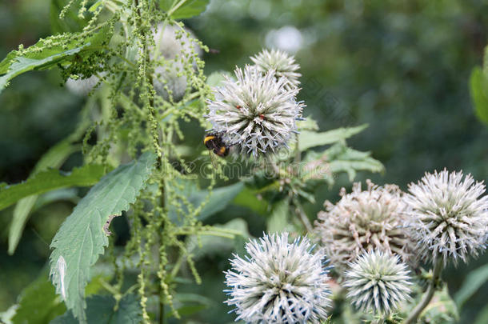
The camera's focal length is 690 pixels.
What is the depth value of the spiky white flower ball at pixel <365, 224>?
Its depth is about 14.1 in.
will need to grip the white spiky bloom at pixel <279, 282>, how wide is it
I'd put it at 1.8 in.
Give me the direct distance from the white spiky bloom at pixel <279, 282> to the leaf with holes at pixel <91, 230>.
My estimate is 3.4 in.
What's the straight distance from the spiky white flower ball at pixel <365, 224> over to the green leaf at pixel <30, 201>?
Straight line: 8.1 in.
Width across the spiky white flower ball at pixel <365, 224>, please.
It measures about 1.8 in.
